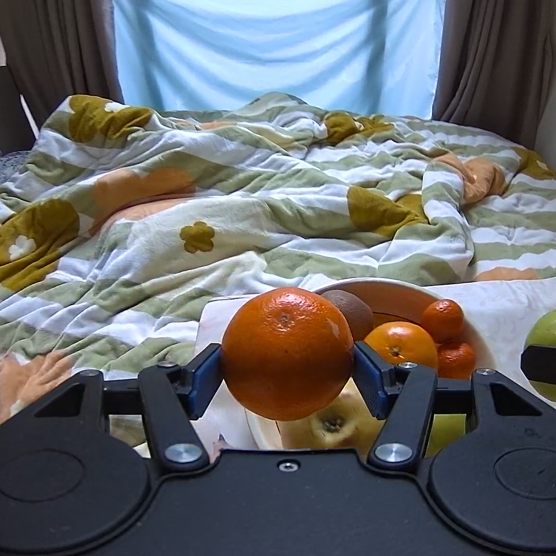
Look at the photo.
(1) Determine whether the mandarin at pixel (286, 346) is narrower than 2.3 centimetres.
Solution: no
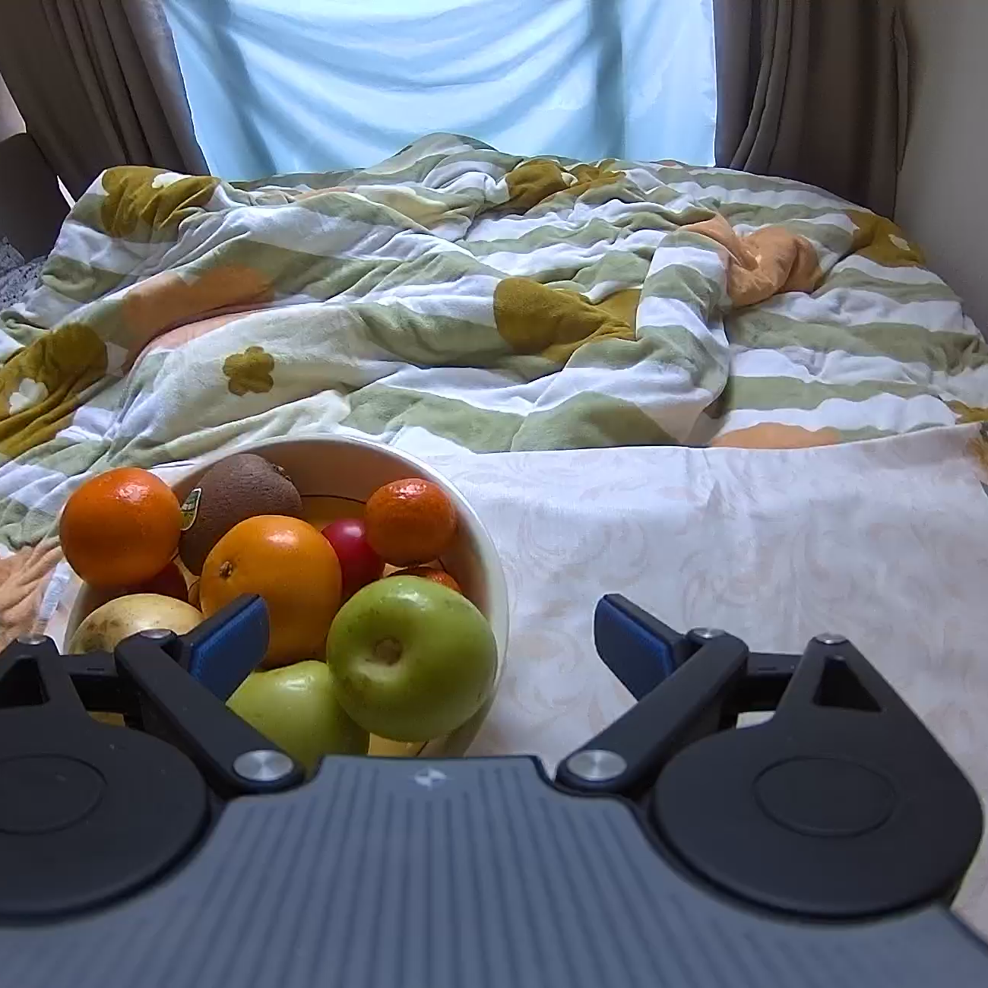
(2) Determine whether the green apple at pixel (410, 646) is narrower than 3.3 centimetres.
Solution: no
